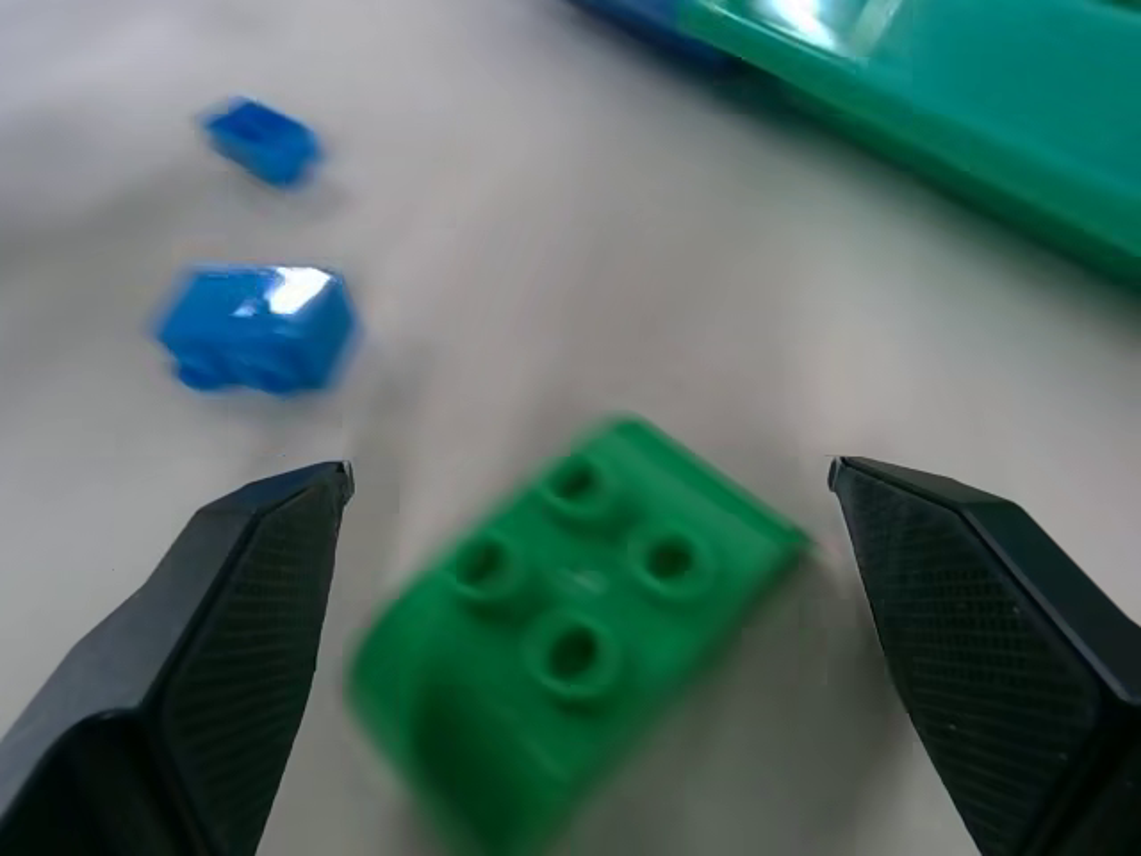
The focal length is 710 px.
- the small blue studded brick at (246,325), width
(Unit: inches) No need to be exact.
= 1
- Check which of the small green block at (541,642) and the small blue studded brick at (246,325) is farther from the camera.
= small blue studded brick
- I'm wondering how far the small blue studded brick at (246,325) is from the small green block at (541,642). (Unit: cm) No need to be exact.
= 8
